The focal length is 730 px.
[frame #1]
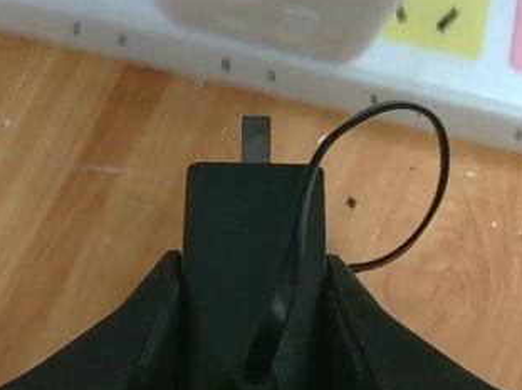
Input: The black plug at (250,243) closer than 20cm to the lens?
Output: Yes
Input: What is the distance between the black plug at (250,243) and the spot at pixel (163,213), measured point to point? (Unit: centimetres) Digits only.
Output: 8
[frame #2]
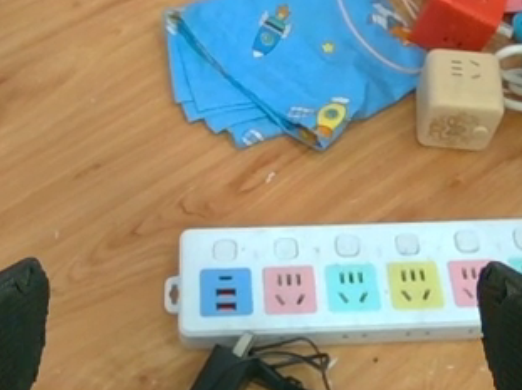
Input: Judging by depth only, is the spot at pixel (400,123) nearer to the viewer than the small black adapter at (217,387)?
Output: No
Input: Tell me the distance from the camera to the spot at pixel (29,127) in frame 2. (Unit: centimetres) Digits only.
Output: 58
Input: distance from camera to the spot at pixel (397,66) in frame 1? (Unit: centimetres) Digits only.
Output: 19
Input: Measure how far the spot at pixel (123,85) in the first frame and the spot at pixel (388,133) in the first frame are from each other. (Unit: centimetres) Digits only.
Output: 8
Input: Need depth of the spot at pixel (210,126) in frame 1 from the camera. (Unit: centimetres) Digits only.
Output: 21
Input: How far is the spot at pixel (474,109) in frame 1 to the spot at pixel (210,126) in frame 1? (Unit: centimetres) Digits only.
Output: 7
